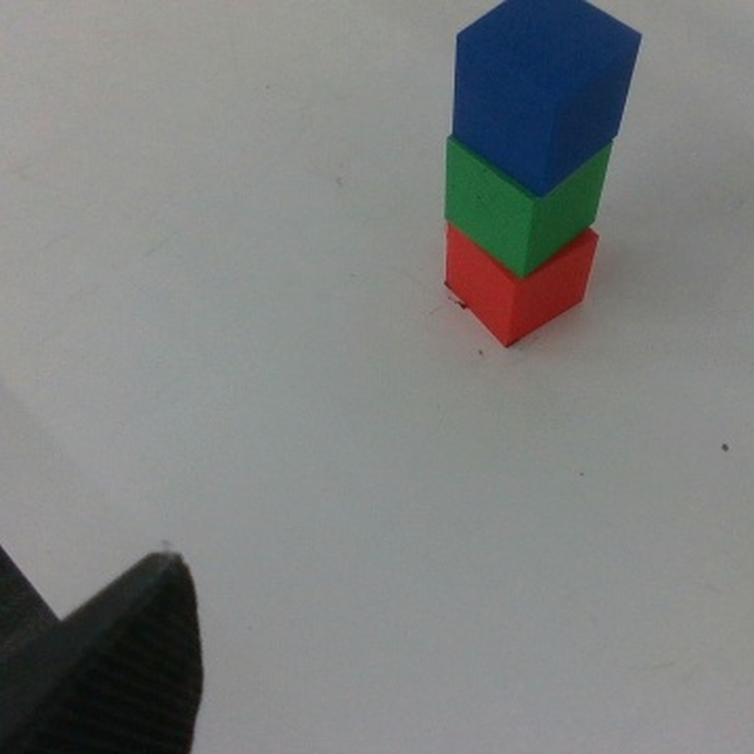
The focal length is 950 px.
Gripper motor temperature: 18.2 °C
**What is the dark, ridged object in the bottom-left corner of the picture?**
A gripper finger

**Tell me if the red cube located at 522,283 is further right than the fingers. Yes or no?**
yes

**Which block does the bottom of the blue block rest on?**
The green block

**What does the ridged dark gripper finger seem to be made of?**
It seems to be made of black plastic or rubber.

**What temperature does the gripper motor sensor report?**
The gripper motor temperature is 18.2 °C.

